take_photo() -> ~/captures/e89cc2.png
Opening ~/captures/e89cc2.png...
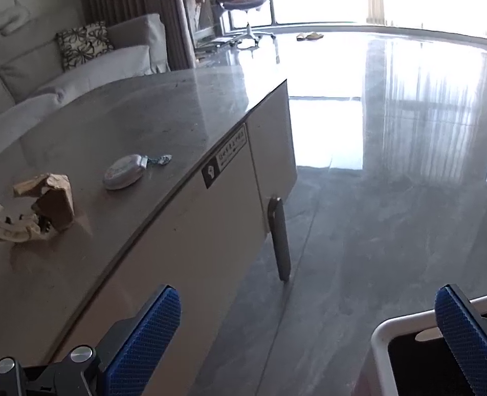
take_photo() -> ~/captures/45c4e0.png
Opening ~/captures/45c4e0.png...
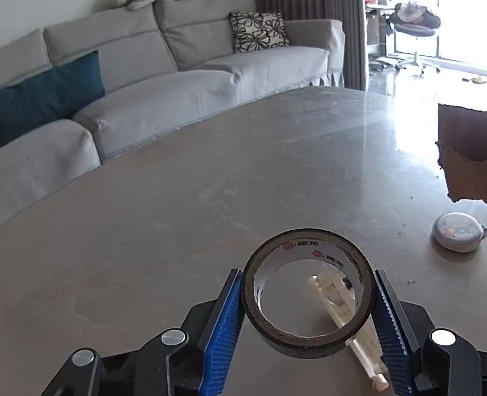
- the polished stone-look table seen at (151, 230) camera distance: 370 millimetres
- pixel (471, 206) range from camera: 294 millimetres
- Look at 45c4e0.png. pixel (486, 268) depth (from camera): 220 millimetres
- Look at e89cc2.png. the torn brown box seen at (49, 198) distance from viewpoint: 268 millimetres
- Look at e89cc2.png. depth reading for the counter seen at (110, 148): 410 millimetres
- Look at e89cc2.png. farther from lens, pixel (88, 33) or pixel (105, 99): pixel (88, 33)
